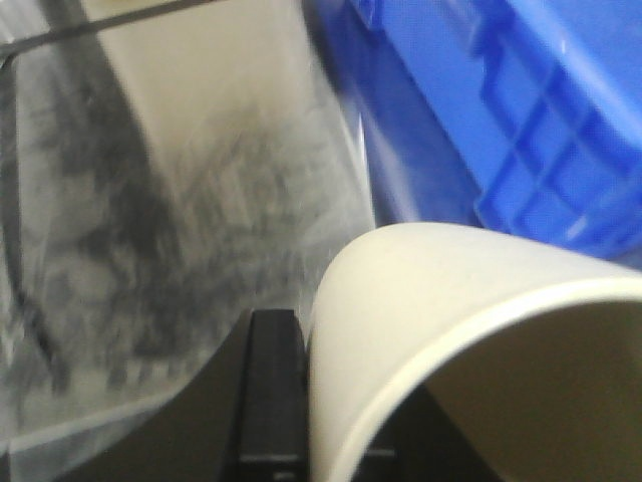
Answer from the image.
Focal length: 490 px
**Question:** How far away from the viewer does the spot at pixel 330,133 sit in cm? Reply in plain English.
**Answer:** 41.3 cm from the camera.

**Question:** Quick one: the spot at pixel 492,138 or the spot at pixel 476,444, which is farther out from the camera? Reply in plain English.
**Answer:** That would be the spot at pixel 492,138.

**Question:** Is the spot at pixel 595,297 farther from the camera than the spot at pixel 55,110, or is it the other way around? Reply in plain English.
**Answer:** The spot at pixel 55,110 sits farther back.

